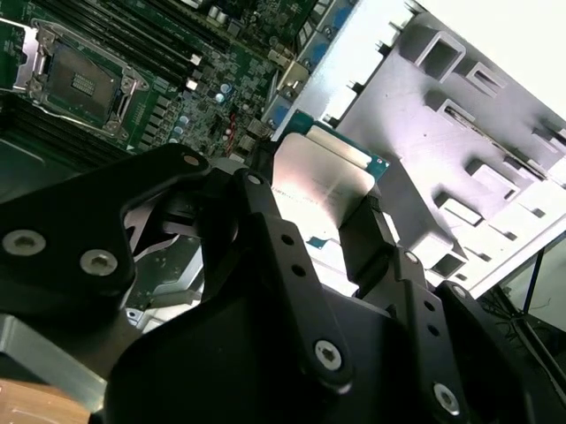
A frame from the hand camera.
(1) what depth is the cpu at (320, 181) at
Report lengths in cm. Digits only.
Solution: 14.7
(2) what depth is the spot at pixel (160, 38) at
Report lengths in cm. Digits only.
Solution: 29.1
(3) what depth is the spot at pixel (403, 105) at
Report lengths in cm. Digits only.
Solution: 33.2
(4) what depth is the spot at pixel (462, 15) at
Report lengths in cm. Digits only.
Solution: 29.2
